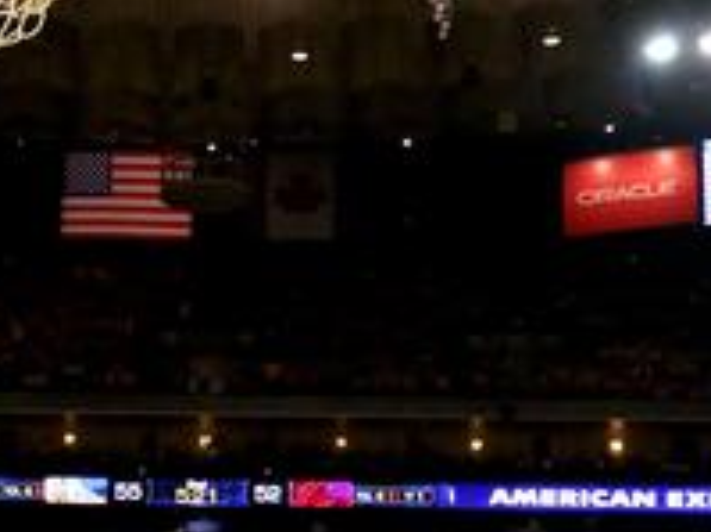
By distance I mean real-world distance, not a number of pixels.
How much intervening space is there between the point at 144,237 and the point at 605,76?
30.0 ft

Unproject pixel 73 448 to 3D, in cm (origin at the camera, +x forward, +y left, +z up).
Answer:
(3652, 544, -350)

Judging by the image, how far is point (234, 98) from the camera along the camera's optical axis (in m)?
35.3

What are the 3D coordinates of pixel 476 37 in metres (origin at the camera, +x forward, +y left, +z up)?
(33.16, -2.04, 3.86)

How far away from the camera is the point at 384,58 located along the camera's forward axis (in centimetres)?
3379

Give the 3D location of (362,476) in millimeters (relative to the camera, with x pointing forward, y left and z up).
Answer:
(36270, -134, -4003)

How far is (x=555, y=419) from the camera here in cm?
3548

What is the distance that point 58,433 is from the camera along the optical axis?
3695cm

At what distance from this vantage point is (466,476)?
36314 mm

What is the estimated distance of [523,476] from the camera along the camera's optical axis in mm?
36327

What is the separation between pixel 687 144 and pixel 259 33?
8.52 metres

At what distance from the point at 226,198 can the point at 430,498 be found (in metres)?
6.86

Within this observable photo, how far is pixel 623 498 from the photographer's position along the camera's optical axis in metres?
35.7

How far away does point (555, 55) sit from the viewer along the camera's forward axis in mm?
33138

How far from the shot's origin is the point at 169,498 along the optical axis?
35.5m
